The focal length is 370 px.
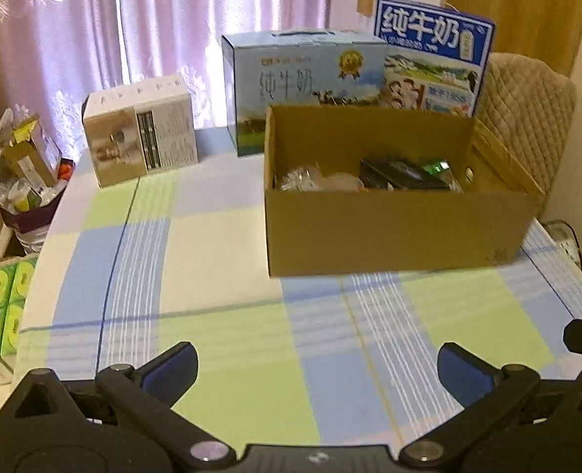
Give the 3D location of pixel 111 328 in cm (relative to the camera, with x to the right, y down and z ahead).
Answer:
(-20.7, 10.2, 37.7)

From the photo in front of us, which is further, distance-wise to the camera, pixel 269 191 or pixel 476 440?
pixel 269 191

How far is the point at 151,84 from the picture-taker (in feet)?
1.879

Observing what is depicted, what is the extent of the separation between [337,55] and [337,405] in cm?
52.5

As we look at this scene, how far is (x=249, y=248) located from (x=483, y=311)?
0.307 meters

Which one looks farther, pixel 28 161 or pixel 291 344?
pixel 28 161

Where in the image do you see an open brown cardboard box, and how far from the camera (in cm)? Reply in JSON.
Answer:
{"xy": [397, 234], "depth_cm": 39.7}

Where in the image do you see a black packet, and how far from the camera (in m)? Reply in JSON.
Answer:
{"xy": [402, 174], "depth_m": 0.487}

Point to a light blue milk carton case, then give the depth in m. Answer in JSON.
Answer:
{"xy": [304, 77], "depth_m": 0.573}

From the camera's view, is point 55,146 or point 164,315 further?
point 55,146

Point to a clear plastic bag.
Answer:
(301, 178)

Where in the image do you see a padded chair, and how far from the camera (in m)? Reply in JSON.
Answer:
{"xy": [521, 101], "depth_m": 0.744}

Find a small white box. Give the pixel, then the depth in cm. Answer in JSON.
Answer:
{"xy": [141, 136], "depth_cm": 54.6}

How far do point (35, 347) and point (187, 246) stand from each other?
242 millimetres

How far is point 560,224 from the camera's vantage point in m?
0.911

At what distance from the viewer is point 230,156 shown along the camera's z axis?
64.2 centimetres

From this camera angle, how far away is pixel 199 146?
2.219 feet

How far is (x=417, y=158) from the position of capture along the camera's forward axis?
0.569 metres

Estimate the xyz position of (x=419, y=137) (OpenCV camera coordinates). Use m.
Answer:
(0.201, -0.159, 0.542)

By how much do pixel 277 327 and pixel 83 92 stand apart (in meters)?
1.456

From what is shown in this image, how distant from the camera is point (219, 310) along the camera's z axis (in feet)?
1.320

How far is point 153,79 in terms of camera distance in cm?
59.5

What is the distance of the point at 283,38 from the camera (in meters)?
0.553
